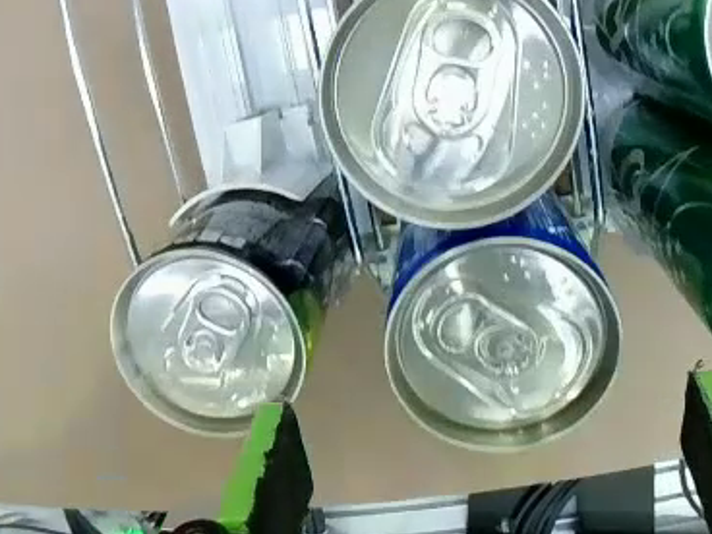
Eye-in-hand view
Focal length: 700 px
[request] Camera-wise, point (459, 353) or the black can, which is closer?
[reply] Point (459, 353).
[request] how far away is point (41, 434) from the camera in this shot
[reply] About 35.8 cm.
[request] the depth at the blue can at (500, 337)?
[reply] About 14.5 cm.
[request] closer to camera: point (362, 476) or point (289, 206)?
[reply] Point (289, 206).
